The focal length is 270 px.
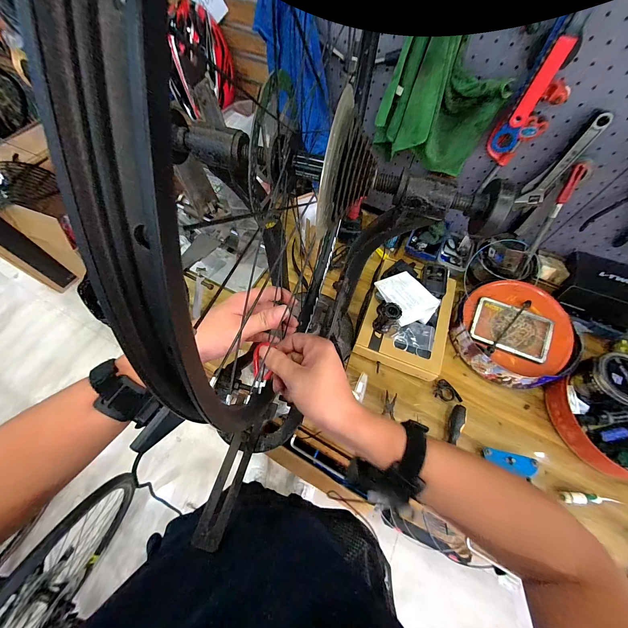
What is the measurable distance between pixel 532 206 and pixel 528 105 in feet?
0.815

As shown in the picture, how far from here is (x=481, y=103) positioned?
57.4cm

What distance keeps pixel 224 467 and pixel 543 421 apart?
2.635ft

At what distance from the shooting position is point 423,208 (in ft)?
0.945

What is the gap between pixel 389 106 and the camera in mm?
650

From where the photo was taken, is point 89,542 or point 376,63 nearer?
point 376,63

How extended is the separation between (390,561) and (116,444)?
139.2 centimetres

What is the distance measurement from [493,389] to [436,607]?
100.2 centimetres

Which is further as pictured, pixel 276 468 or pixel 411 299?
pixel 276 468

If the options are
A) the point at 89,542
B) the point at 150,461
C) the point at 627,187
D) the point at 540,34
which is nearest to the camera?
the point at 540,34

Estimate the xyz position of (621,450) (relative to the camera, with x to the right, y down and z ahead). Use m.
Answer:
(0.755, 0.335, 0.657)

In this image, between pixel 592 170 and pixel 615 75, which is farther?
pixel 592 170

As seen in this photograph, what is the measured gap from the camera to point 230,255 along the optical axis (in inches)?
34.22

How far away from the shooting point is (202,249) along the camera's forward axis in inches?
30.23

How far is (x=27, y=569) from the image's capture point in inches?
25.87

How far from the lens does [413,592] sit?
1103mm

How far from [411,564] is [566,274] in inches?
50.67

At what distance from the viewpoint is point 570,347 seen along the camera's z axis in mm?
685

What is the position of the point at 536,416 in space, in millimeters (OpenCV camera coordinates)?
(581, 267, 696)

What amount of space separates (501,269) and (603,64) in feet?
1.461

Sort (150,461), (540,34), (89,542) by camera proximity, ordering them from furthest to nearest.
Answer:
(150,461)
(89,542)
(540,34)

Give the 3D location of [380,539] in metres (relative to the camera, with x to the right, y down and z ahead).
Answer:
(0.304, 1.028, 1.219)

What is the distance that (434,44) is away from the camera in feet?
1.776
